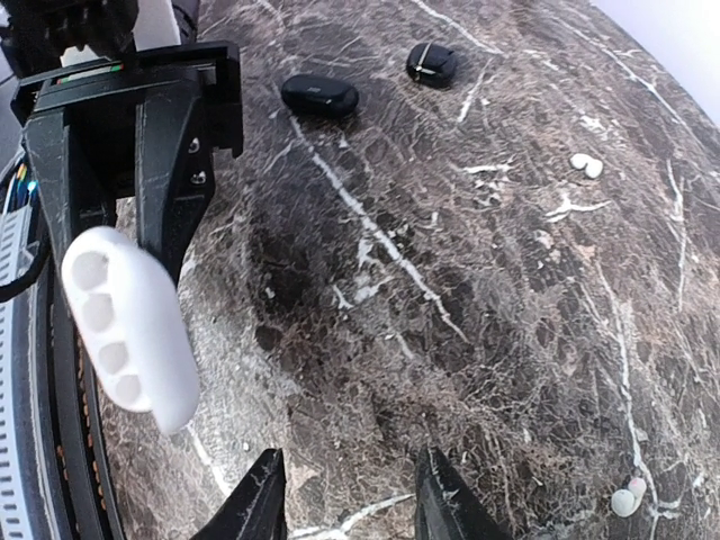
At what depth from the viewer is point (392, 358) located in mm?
222

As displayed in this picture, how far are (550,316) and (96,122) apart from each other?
0.880 feet

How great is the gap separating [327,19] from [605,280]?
0.389 m

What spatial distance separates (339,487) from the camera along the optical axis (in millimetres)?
191

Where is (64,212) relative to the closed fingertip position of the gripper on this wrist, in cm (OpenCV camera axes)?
(-9.6, -7.2, 1.0)

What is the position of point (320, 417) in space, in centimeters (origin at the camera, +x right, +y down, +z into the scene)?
(-1.7, 8.3, 20.8)

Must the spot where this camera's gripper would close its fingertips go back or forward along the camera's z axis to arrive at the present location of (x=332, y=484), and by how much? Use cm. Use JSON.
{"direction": "forward", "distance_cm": 9.9}

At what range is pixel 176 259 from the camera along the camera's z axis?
0.428ft

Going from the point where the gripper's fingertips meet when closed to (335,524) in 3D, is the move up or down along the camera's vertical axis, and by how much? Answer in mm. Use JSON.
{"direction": "down", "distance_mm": 88}

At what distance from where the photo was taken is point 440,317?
9.09 inches

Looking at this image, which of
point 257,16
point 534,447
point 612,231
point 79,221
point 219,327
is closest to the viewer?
point 79,221

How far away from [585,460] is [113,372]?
9.94 inches

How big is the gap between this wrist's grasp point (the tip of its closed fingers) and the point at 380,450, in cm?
11.8

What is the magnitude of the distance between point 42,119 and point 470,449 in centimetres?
25.8

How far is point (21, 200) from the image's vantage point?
28.9 centimetres

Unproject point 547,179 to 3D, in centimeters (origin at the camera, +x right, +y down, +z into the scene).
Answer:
(15.8, -7.3, 27.4)

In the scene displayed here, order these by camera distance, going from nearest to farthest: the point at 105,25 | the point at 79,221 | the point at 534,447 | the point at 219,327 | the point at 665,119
the point at 105,25 < the point at 79,221 < the point at 534,447 < the point at 219,327 < the point at 665,119

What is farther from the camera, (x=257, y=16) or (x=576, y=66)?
(x=257, y=16)

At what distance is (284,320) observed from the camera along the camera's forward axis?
0.766 feet

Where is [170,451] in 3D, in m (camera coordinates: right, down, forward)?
(-0.108, 0.109, 0.199)

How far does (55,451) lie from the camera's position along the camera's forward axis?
0.196 meters

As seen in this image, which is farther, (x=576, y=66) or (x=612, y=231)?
(x=576, y=66)

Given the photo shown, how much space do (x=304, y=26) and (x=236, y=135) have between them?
0.979 feet

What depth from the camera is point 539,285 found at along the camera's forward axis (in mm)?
237

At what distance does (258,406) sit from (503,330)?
6.13 inches

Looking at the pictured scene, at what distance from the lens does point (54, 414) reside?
207 millimetres
